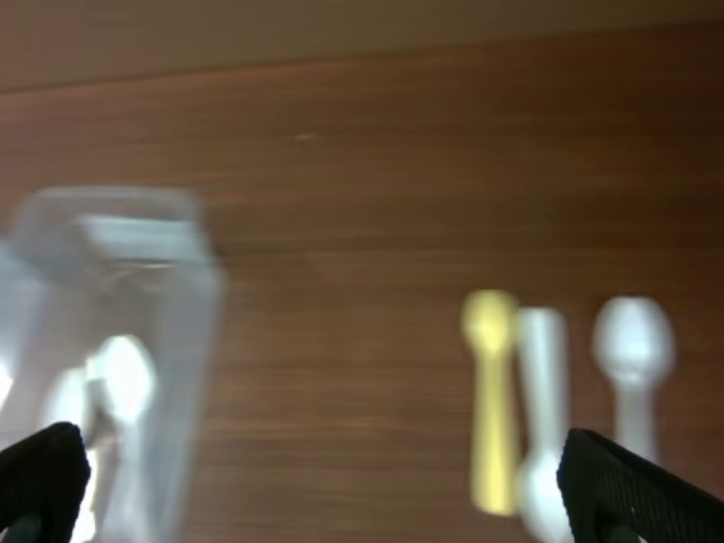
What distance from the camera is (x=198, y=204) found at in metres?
0.437

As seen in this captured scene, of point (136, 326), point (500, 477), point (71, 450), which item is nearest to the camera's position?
point (71, 450)

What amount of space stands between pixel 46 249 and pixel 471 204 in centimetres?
34.4

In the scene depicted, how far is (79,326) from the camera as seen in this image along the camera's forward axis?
38.5cm

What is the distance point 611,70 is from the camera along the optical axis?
0.492 meters

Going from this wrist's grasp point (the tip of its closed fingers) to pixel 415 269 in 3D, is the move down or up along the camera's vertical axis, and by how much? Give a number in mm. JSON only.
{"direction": "up", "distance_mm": 36}

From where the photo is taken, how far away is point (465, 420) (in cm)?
35.0

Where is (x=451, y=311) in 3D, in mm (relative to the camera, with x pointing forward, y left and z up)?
(386, -68, -31)

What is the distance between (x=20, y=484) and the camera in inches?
2.80

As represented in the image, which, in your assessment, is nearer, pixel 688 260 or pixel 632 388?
pixel 632 388

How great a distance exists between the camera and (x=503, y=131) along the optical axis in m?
0.463

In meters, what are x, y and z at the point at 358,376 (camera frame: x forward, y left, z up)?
(0.365, 0.004, -0.078)

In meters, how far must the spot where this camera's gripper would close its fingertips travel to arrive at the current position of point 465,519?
0.271

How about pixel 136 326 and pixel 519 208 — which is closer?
pixel 136 326

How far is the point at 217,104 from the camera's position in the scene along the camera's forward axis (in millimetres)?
490

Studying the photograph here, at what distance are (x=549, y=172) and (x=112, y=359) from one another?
15.72 inches

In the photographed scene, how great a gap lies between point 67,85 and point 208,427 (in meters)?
0.418

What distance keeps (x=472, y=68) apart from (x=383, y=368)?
0.320m

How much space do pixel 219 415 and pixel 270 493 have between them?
6.7 cm

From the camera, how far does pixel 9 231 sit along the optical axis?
42.9 centimetres

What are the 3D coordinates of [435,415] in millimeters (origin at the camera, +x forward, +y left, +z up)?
(351, -51, -102)

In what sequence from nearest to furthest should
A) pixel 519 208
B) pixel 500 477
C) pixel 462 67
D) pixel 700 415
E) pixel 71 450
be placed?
pixel 71 450
pixel 500 477
pixel 700 415
pixel 519 208
pixel 462 67

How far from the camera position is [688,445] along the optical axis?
1.118 ft

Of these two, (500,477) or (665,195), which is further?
(665,195)

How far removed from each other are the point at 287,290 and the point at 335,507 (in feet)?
0.541

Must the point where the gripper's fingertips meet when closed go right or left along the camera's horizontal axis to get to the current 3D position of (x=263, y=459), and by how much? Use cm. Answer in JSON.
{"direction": "left", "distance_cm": 6.2}

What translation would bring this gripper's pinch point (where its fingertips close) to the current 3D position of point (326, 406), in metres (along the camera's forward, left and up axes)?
(0.261, 0.018, -0.064)
